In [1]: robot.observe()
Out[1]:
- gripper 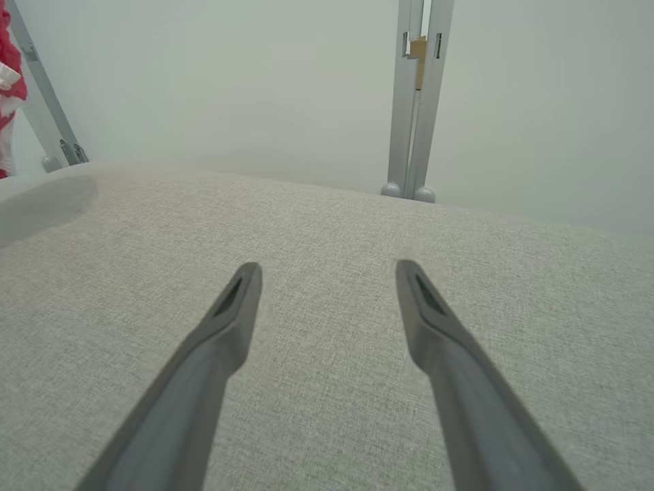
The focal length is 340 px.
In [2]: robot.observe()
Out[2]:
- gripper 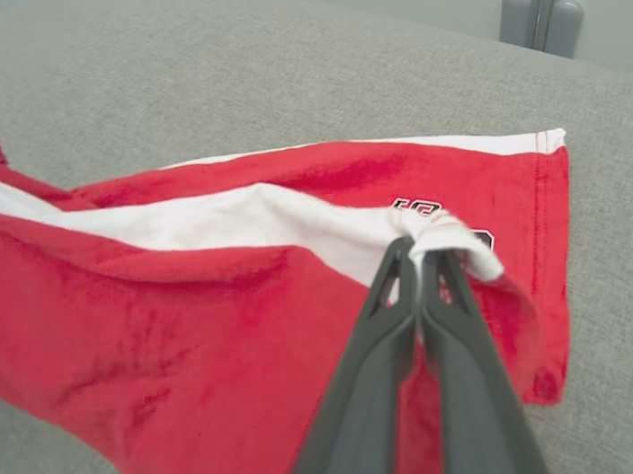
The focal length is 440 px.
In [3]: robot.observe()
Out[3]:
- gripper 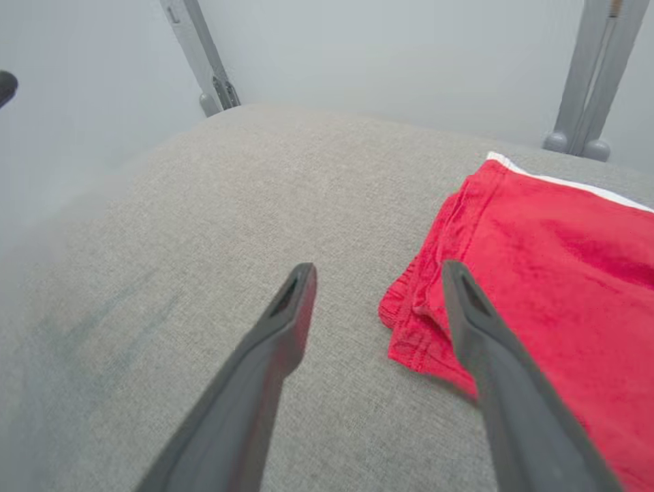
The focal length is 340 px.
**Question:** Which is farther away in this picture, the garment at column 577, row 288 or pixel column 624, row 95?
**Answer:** Pixel column 624, row 95.

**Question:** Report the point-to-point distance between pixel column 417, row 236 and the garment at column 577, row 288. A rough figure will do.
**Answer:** 12 cm.

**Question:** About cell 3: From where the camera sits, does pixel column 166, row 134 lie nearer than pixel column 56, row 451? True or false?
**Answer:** False.

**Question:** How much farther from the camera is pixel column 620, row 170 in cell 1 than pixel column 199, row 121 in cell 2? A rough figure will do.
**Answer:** 19 cm.

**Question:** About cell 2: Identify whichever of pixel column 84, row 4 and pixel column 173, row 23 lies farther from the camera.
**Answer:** Pixel column 84, row 4.

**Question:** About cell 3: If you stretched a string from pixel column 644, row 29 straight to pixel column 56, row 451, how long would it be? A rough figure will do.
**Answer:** 77 cm.

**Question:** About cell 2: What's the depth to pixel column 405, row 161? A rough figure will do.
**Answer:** 26 cm.

